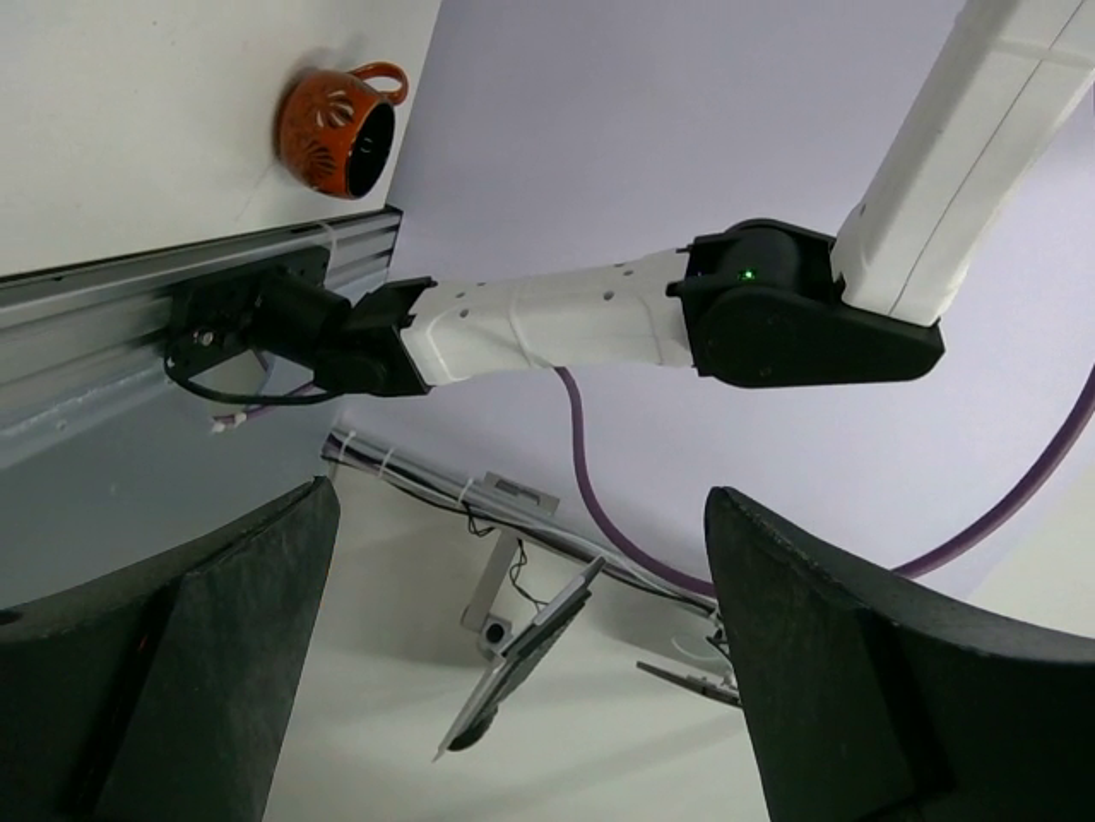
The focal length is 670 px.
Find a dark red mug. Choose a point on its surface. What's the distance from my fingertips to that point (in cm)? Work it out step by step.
Where the fingertips would meet: at (518, 495), depth ≈ 14.9 cm
Dark red mug: at (339, 129), depth ≈ 43.4 cm
Ahead = object depth - fingertip depth = 43.4 - 14.9 = 28.5 cm
Right of the fingertips ≈ -12.8 cm
Down from the fingertips ≈ -20.4 cm
Straight-line distance = √(ahead² + right² + down²) = √(28.5² + (-12.8)² + (-20.4)²) = 37.3 cm
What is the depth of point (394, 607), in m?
1.111
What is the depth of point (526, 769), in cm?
121.3
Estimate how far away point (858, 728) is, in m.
0.076
